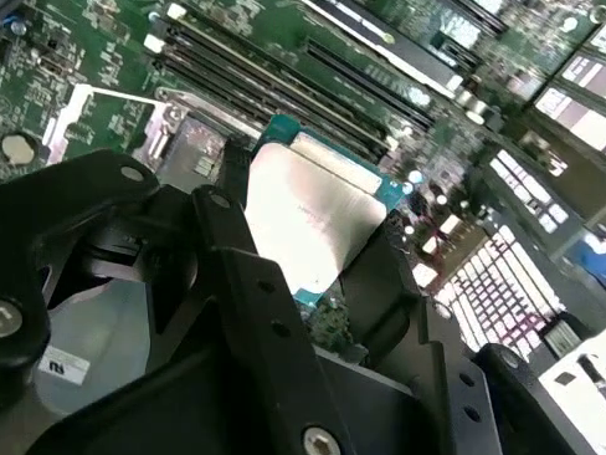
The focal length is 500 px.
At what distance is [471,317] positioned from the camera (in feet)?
0.938

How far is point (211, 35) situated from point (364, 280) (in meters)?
0.190

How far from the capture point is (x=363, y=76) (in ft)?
0.951

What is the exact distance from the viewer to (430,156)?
31.8 centimetres

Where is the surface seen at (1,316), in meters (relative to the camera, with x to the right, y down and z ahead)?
(-0.038, 0.011, 0.059)

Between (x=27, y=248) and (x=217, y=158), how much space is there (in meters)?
0.247

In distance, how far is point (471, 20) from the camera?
0.908ft

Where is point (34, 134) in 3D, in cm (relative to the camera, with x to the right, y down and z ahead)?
(-17.1, -5.9, 30.4)

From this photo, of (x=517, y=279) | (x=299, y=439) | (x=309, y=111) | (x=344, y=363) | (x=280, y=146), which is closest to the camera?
(x=299, y=439)

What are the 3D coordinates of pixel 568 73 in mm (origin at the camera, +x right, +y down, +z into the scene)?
(150, -87, 290)

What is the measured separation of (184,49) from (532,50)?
0.642ft

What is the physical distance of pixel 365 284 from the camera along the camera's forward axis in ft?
0.480

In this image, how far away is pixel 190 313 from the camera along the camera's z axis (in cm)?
9.1

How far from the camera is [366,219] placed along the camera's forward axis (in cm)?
15.1

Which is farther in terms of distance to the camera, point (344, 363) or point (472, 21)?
point (472, 21)

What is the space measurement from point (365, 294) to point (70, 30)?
238 mm

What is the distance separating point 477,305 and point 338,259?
16.2 centimetres

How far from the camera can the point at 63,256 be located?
3.41 inches

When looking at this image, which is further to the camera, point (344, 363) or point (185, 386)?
point (344, 363)

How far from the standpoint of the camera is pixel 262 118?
0.301 m

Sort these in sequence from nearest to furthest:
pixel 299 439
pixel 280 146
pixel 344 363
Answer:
pixel 299 439 → pixel 344 363 → pixel 280 146

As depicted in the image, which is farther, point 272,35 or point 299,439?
point 272,35

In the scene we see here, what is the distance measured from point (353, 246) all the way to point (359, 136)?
0.165 meters
